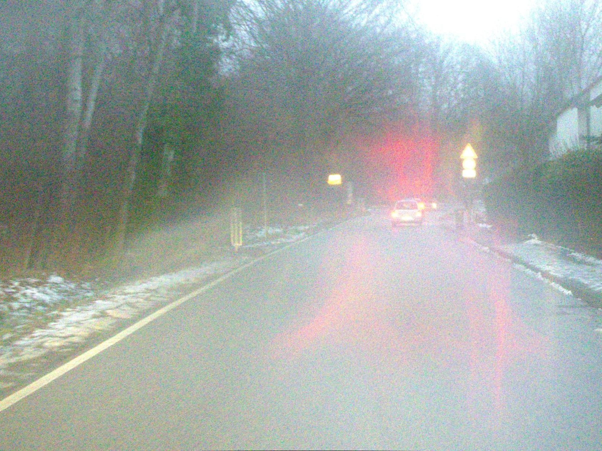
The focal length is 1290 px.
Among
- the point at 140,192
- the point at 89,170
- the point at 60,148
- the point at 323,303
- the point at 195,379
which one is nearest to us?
the point at 195,379

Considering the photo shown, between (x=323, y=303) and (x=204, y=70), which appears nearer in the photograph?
(x=323, y=303)

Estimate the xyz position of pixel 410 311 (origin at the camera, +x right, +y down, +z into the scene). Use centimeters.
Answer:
(148, 116, 1747)

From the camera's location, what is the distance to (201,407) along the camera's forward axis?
9.39 m

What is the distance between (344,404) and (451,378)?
5.44ft

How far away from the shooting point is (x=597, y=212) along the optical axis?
2780cm

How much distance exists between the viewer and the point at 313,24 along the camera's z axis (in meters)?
38.8

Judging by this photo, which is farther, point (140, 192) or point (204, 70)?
point (204, 70)

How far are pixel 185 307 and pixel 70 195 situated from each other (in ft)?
37.9

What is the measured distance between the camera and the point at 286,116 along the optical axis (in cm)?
5658

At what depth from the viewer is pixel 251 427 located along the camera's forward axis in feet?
28.9

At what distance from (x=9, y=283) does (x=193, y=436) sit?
15.9 metres

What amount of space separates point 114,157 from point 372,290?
10.1m

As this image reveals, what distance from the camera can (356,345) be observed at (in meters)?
13.5

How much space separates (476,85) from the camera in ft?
214

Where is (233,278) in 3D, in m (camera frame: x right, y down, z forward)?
(-1.29, 1.02, 24.71)

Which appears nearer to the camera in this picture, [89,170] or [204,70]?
[89,170]

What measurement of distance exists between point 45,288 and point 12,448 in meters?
16.0

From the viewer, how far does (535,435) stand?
8402 millimetres

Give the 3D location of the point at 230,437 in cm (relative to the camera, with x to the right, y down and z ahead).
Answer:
(-46, 136, 832)

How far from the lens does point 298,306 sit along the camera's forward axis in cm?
1769

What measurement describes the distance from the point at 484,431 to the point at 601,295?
1052 cm

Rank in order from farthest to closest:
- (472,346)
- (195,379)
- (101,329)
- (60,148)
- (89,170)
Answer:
(89,170) > (60,148) > (101,329) > (472,346) > (195,379)
